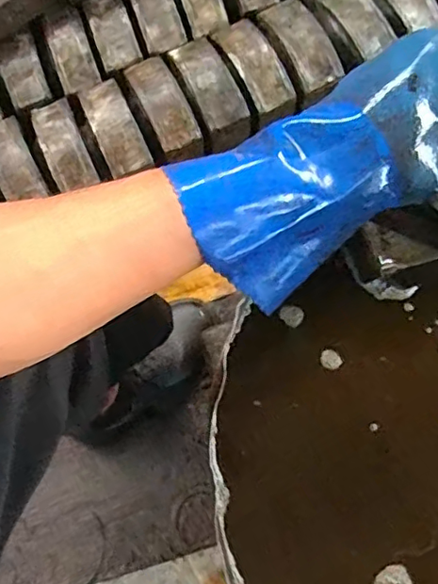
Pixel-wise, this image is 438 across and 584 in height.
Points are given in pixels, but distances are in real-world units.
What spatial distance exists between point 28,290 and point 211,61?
658mm

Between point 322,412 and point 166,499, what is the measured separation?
26.2cm

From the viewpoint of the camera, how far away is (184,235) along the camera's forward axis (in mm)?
318

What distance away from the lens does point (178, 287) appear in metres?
0.949

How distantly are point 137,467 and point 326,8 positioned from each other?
75.3 cm

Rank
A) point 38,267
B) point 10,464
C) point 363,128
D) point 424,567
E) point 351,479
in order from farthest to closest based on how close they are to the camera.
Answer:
point 351,479
point 424,567
point 10,464
point 363,128
point 38,267

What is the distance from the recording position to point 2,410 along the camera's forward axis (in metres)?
0.374

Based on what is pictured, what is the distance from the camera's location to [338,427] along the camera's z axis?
789 millimetres

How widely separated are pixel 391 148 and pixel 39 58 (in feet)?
2.323

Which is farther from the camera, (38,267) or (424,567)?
(424,567)

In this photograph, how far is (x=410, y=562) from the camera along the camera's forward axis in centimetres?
70.0

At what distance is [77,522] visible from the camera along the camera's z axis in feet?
2.728

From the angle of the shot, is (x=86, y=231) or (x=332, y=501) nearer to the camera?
(x=86, y=231)

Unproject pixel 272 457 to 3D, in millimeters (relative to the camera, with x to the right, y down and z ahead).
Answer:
(73, 231, 809)

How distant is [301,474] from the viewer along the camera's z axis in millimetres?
791

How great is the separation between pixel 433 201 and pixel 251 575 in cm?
55.9

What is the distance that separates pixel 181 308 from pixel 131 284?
0.549 m

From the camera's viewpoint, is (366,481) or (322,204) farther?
(366,481)

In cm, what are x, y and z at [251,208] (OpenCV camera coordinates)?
(1.7, -4.8, 32.4)

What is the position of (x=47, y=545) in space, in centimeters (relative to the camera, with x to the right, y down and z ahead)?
(-25.5, 37.5, 82.6)

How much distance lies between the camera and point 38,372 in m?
0.386

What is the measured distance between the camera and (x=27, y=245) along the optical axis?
28.9cm

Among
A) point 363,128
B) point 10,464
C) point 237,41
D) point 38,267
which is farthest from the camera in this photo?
point 237,41
